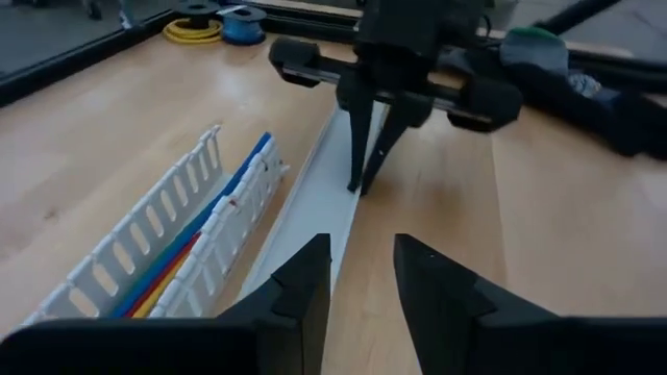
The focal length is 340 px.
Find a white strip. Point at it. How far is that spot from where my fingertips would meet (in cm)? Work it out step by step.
Where the fingertips would meet: pixel (366, 249), depth ≈ 11.0 cm
White strip: pixel (318, 209), depth ≈ 25.3 cm
Forward = object depth - fingertip depth = 25.3 - 11.0 = 14.3 cm
Right of the fingertips ≈ -2.3 cm
Down from the fingertips ≈ -0.5 cm
Total distance = sqrt(forward^2 + right^2 + down^2) = sqrt(14.3^2 + (-2.3)^2 + (-0.5)^2) = 14.5 cm
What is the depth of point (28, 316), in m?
0.181
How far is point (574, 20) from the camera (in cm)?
42.0
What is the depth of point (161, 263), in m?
0.200
